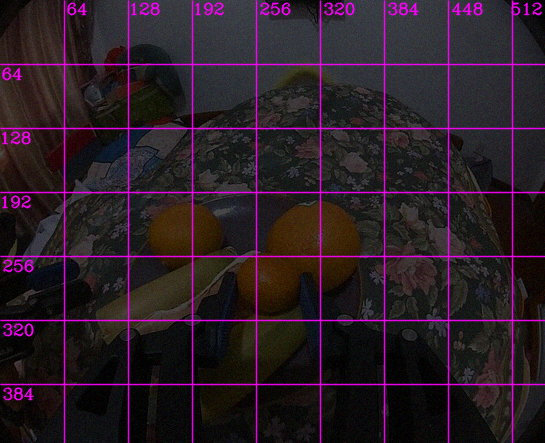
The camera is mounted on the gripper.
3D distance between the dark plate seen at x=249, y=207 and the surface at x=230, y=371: 16 centimeters.
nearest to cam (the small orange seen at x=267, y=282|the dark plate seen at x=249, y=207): The small orange.
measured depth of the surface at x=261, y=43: 96 centimeters.
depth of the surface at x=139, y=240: 20 centimeters.
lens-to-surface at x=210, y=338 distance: 7 centimeters.
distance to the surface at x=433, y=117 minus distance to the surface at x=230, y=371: 88 centimeters.
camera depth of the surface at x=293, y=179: 27 centimeters.
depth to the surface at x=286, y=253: 13 centimeters.
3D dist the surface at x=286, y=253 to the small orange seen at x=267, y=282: 3 centimeters.
